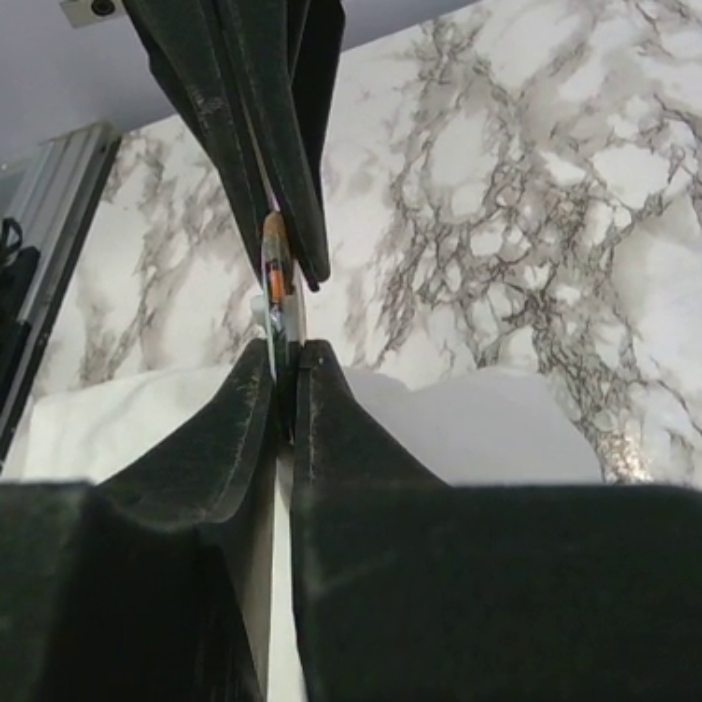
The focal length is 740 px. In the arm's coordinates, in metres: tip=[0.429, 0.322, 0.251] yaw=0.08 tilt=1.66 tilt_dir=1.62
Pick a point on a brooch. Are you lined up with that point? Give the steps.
Brooch: at (275, 273)
Spot straight below the gripper: (520, 673)
Gap right in the picture: about 0.005 m (measured parallel to the ground, though from here the point appears left of the landing spot)
Gap up in the picture: about 0.004 m
Picture right, in the arm's axes = (cos(yaw), sin(yaw)) = (cos(0.08), sin(0.08)) = (0.997, 0.080)
Picture up, in the arm's axes = (-sin(yaw), cos(yaw)) = (-0.080, 0.997)
Move = gap right * picture right + gap up * picture up = 0.005 * (0.997, 0.080) + 0.004 * (-0.080, 0.997) = (0.005, 0.004) m
New position = tip + move = (0.429, 0.322) + (0.005, 0.004) = (0.434, 0.326) m
Distance to move = sqrt(0.005^2 + 0.004^2) = 0.006 m
Lined up (within 0.02 m)? 0.006 < 0.02, so yes
